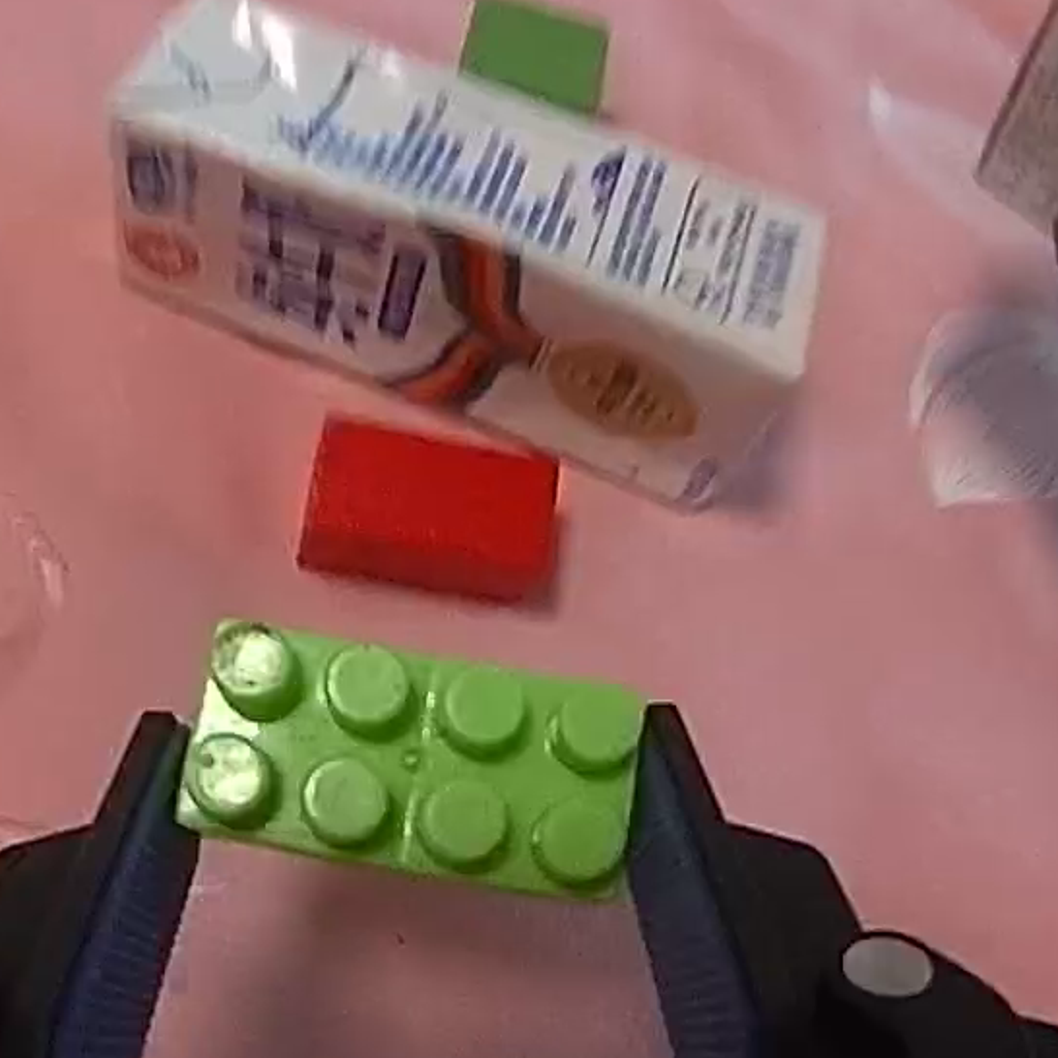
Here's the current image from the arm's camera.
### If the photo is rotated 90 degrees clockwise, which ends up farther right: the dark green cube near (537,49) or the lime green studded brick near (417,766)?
the dark green cube

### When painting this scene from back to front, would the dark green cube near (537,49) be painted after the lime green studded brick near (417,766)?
no

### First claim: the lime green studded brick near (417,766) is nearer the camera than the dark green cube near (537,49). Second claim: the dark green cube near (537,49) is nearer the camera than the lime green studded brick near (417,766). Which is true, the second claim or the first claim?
the first claim

